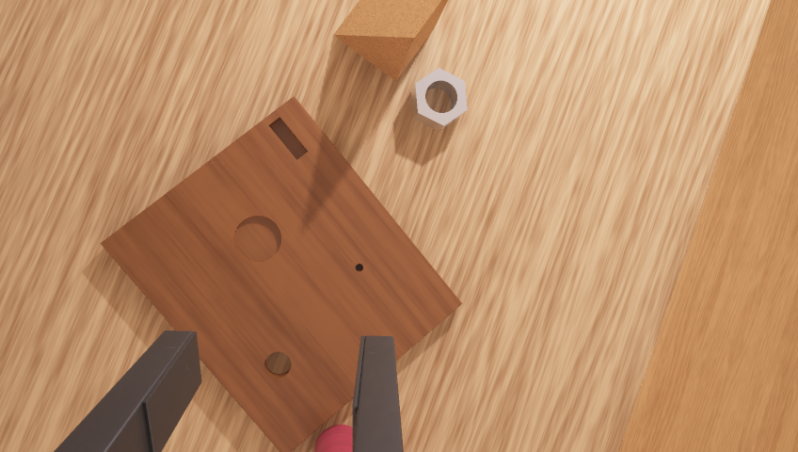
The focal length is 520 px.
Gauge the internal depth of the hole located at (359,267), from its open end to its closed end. 1.2 cm
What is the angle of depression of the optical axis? 82 degrees
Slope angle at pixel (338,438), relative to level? 90 degrees
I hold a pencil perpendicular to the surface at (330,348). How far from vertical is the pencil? 0 degrees
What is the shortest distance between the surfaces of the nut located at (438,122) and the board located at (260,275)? 6.4 cm
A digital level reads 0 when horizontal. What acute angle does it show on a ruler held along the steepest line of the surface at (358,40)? 90 degrees
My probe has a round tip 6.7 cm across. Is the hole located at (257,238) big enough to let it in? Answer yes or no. No
